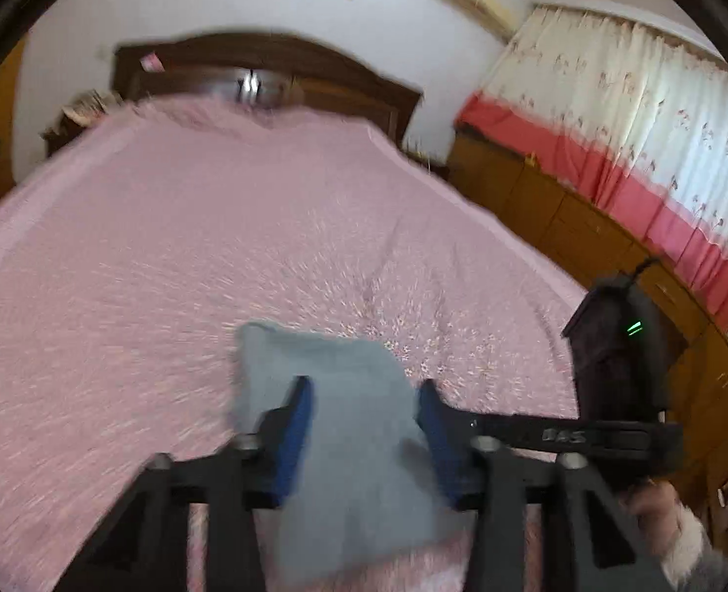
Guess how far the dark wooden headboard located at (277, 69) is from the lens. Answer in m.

1.69

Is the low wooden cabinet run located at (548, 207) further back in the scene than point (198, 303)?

Yes.

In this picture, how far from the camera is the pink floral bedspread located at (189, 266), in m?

0.33

